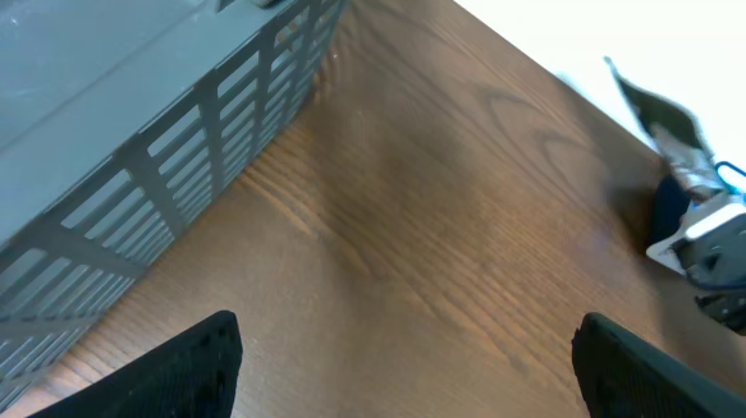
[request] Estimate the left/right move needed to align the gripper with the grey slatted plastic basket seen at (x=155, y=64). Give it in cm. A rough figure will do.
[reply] left by 7
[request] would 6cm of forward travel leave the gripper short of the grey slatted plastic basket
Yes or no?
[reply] No.
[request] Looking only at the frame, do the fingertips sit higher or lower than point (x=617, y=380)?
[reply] Higher.
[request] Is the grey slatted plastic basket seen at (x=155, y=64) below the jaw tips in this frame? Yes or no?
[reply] No.
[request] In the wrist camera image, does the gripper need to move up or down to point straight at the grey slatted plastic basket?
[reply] up
